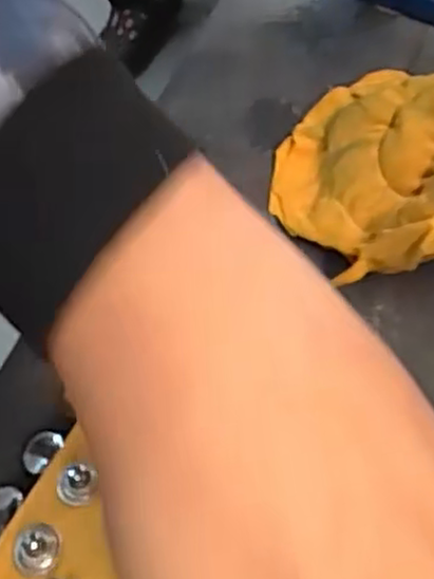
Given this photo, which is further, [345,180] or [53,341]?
[345,180]

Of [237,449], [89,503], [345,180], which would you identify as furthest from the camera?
[345,180]

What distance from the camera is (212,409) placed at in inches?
6.52

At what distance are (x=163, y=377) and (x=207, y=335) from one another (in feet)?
0.044

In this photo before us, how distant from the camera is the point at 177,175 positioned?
174 mm

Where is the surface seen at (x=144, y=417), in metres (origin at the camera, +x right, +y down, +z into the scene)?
(-0.016, 0.028, 0.167)

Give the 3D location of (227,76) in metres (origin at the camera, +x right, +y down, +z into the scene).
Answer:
(0.007, -0.130, 0.431)

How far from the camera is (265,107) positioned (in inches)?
16.31

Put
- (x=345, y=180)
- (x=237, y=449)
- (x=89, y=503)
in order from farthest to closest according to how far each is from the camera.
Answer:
(x=345, y=180), (x=89, y=503), (x=237, y=449)

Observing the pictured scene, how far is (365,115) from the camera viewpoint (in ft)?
1.234

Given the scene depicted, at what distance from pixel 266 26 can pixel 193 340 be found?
33.6 centimetres

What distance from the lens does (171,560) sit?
0.166 meters

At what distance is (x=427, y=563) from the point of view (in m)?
0.167

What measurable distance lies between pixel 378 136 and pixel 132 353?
24.3cm

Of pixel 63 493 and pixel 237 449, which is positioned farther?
pixel 63 493

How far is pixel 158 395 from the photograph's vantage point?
0.167 metres

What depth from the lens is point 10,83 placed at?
0.163m

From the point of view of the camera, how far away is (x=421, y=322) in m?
0.334

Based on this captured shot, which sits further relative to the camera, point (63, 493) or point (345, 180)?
point (345, 180)

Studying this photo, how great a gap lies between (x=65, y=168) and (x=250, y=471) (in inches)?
3.12

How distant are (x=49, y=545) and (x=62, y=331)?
11.6 centimetres

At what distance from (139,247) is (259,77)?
28.4 cm

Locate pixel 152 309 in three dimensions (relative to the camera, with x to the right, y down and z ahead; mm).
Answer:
(-14, 4, 168)
